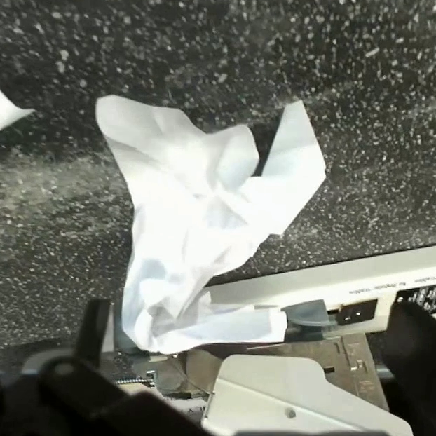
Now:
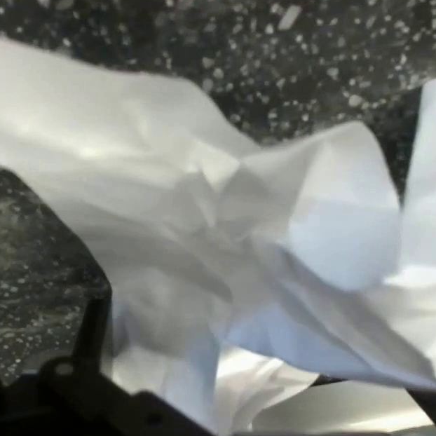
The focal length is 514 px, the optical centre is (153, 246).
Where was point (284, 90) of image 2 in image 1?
[222, 108]
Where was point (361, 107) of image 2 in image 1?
[258, 115]
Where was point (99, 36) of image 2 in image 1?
[140, 84]
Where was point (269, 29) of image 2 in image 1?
[214, 82]
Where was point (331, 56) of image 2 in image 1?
[242, 94]
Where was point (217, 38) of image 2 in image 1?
[191, 86]
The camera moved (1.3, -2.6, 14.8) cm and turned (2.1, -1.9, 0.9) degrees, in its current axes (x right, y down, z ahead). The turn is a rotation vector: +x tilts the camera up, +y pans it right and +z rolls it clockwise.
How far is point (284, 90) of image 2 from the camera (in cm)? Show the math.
In image 1: (222, 108)
Lens distortion: small
With the camera's turn undone = (222, 108) rotated by (-2.1, 1.9, -0.9) degrees = (237, 126)
Shift in x = 237 - 284 = -47 px
Pixels from centre = 237 - 153 = 84 px
Depth = (focal length × move right - pixels from centre × move ahead) / shift = (514 × 1.3 - 84 × 14.8) / (-47) = (668.2 - 1243.2) / (-47) = -575 / (-47) = 12.2 cm
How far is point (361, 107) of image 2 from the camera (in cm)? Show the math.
In image 1: (258, 115)
Lens distortion: small
With the camera's turn undone = (258, 115) rotated by (-2.1, 1.9, -0.9) degrees = (273, 132)
Shift in x = 273 - 361 = -88 px
Pixels from centre = 273 - 153 = 120 px
Depth = (focal length × move right - pixels from centre × move ahead) / shift = (514 × 1.3 - 120 × 14.8) / (-88) = (668.2 - 1776) / (-88) = -1107.8 / (-88) = 12.6 cm
